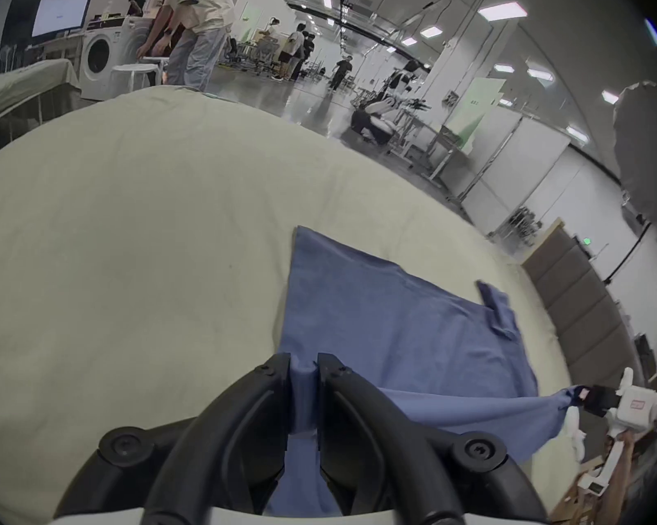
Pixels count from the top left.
(1) Range to the point at <287, 102> (mm)? Answer in JSON.
Solution: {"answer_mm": 3238}
(2) Which of the point at <202, 149> or the point at <377, 332> is the shorter distance from the camera? Answer in JSON.
Solution: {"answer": "point at <377, 332>"}
(3) Estimate, in the real 3D scene, the distance from the point at <167, 199> to the point at <476, 157>. Measure in mm. Answer in JSON.
Solution: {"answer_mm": 4043}
(4) Seen from the camera, which is farther off, the point at <476, 157> or the point at <389, 196>? Answer in JSON.
Solution: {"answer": "point at <476, 157>"}
(5) Estimate the camera's range to the point at <485, 148>. Measure in mm. Answer in JSON.
Solution: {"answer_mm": 2793}
(6) Not the pixel distance, the real one: how far is the point at <389, 196> from the point at <377, 332> (mm)? Answer in JSON.
Solution: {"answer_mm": 455}
(7) How far away does the point at <167, 199> sit from the point where this was shot (mm)? Answer in JSON.
Solution: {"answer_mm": 257}
